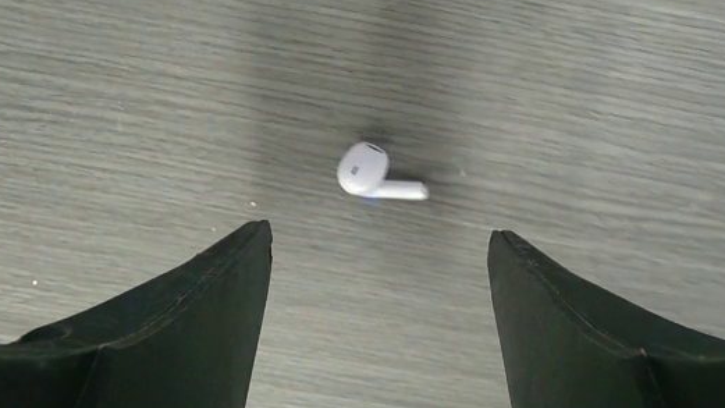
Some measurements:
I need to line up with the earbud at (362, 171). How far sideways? Left by 0.6 cm.
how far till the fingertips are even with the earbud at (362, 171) 3.4 cm.
